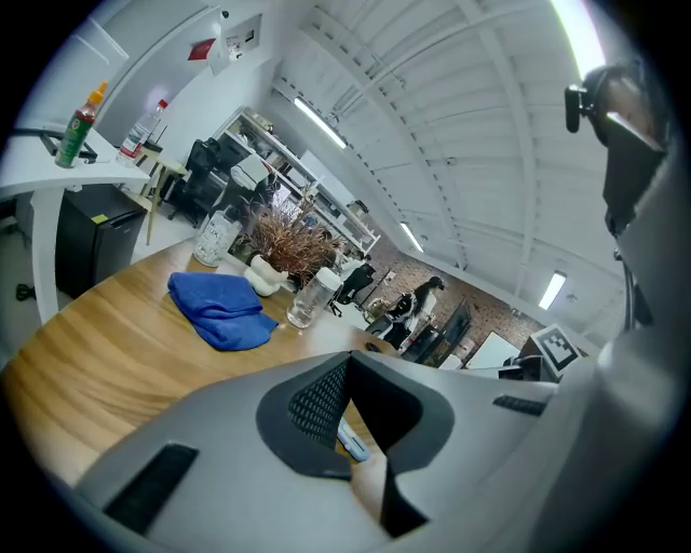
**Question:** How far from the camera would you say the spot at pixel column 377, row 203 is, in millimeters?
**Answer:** 4126 millimeters

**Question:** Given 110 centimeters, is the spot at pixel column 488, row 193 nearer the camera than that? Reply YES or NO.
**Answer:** NO

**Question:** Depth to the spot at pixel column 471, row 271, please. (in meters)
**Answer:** 3.888 meters

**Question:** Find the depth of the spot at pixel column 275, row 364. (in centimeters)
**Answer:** 24.5 centimeters

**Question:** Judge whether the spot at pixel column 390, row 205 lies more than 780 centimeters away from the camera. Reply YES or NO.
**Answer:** NO

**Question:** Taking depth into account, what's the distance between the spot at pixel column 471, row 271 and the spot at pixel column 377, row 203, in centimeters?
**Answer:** 320.3 centimeters

